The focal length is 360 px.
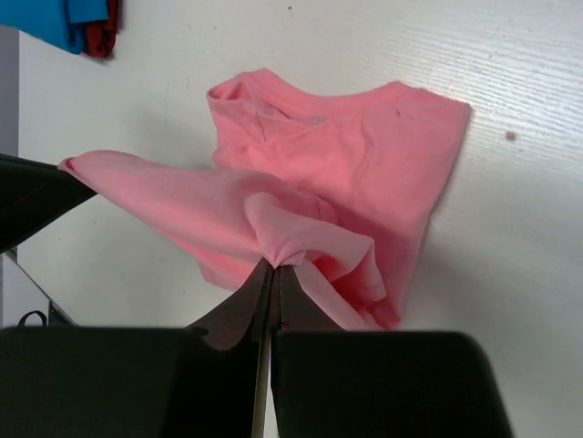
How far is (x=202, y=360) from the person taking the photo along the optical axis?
0.133 ft

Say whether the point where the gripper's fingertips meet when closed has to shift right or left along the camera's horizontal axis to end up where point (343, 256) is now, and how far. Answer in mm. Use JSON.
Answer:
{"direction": "right", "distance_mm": 34}

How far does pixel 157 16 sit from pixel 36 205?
25.8 centimetres

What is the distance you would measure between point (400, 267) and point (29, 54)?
0.64 metres

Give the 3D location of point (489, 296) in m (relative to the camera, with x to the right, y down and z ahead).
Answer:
(0.144, 0.052, 0.257)

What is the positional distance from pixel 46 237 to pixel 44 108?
0.730 feet

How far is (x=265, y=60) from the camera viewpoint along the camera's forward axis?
32.5cm

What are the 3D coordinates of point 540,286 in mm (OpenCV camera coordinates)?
(169, 42, 239)

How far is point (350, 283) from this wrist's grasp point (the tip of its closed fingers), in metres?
0.13

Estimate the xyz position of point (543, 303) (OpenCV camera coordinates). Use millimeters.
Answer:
(171, 54, 240)

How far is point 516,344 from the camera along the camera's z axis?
25.2 cm

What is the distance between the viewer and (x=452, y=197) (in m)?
0.26

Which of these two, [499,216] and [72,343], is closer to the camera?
[72,343]

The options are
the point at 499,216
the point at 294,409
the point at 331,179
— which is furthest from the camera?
the point at 331,179

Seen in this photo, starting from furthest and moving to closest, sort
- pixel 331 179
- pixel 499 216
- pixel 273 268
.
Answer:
pixel 331 179 → pixel 499 216 → pixel 273 268

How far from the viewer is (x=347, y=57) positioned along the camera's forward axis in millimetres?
284

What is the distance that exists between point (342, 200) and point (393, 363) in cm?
26.7

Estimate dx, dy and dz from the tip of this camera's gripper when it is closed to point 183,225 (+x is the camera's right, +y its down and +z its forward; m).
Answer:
(-0.050, -0.016, 0.038)

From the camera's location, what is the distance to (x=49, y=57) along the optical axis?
0.52 metres

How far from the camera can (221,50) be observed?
0.35 m

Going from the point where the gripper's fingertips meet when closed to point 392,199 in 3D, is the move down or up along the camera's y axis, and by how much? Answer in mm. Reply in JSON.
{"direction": "up", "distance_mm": 35}

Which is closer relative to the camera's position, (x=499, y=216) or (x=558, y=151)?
(x=558, y=151)

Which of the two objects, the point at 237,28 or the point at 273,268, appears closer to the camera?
the point at 273,268

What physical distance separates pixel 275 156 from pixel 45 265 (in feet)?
1.83

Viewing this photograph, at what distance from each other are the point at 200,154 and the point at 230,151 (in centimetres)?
5.6

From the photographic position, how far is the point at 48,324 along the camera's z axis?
2.095 feet

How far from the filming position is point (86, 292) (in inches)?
22.81
